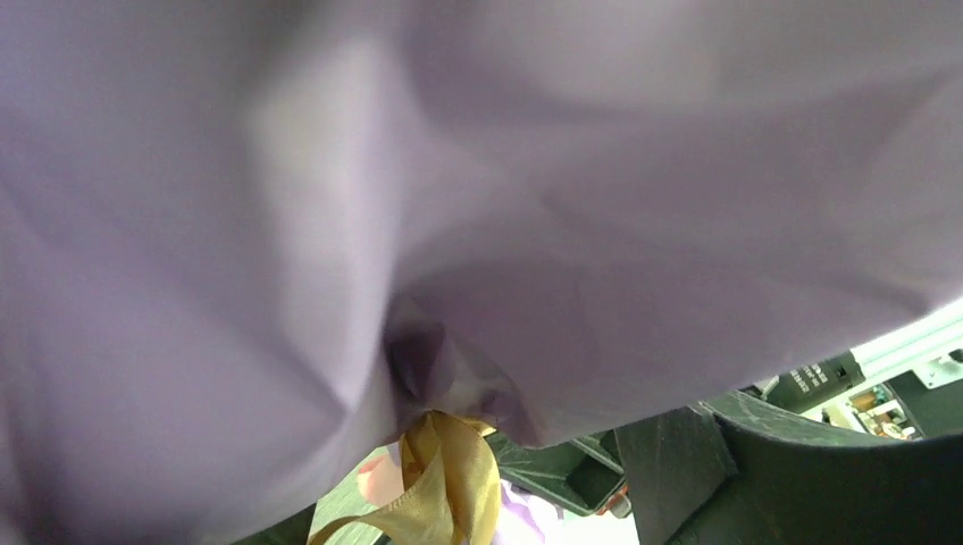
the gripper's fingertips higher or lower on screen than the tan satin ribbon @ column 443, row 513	higher
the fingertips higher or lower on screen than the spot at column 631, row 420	higher
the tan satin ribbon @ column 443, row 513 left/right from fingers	left 0.006 m
